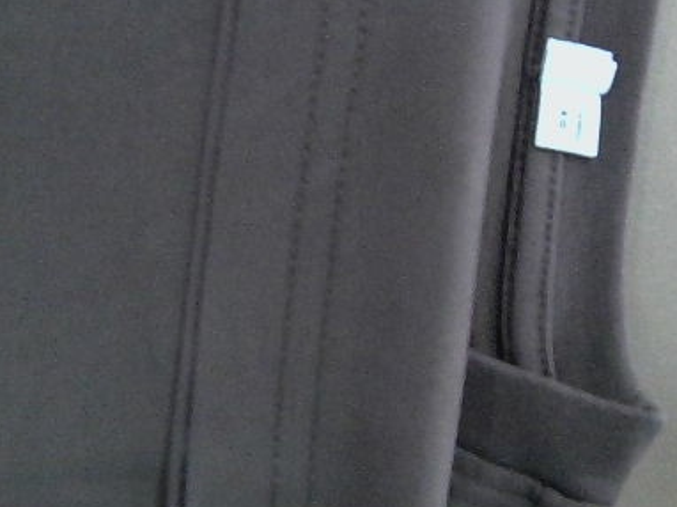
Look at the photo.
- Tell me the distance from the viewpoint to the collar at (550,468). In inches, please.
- 5.6 in.
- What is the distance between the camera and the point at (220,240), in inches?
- The camera is 5.4 in from the point at (220,240).
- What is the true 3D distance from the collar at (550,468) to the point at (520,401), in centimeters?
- roughly 1.3 cm
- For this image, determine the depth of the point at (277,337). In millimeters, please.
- The depth is 138 mm.
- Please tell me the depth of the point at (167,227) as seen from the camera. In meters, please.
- It's about 0.136 m away.
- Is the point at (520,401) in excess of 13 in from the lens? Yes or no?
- no
